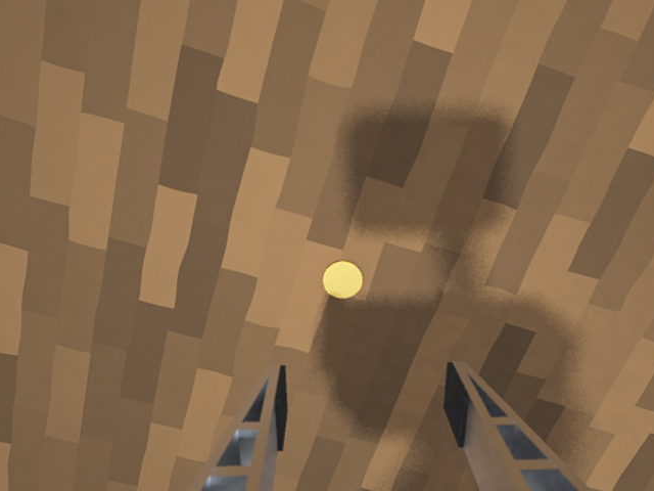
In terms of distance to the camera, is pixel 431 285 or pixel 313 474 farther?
pixel 313 474

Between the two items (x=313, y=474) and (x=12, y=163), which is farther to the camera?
(x=313, y=474)

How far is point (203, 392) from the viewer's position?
0.223 meters

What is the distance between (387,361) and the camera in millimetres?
217

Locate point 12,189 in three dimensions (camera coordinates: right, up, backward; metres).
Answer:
(-0.134, 0.024, -0.190)

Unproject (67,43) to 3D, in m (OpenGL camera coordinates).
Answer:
(-0.100, 0.078, -0.171)

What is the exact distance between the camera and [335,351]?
0.705 feet

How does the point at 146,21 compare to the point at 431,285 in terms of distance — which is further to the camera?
the point at 431,285

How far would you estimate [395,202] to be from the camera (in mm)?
190

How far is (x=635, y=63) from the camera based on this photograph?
0.172 meters

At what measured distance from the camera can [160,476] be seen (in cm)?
24.1

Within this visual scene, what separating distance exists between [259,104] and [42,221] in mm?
109

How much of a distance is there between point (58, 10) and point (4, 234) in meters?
0.098

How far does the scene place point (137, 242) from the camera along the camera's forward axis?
197 mm

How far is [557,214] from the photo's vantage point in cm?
19.2

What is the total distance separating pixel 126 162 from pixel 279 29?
8.3cm

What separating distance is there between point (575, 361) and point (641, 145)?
4.14 inches
